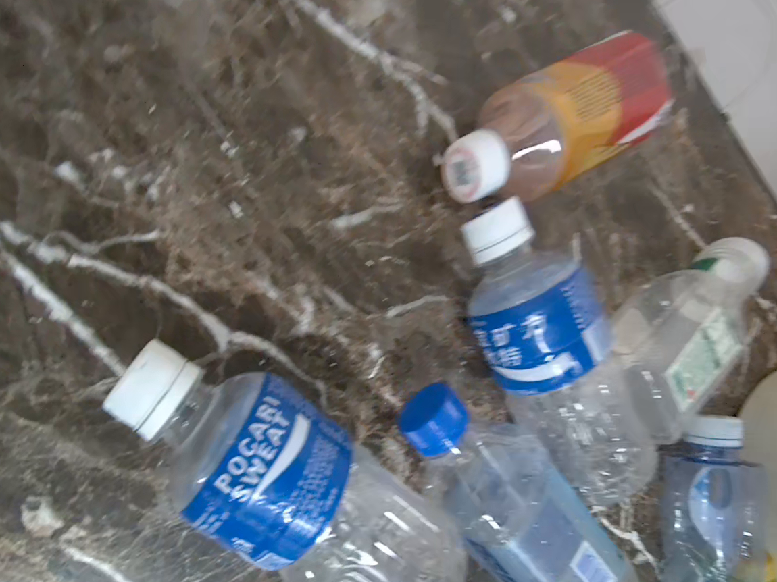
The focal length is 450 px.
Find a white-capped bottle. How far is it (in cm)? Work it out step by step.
Position in the image: (541, 327)
Opposite edges: (488, 210), (621, 502)
Size in the image = √((621 - 488)² + (502 - 210)²) = 321 px
True size ≈ 16.0 cm
Depth = focal length × true size / size in the image = 450 × 16.0 / 321 = 22.4 cm
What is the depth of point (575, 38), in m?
0.306
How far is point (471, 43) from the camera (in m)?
0.272
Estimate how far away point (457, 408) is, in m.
0.217
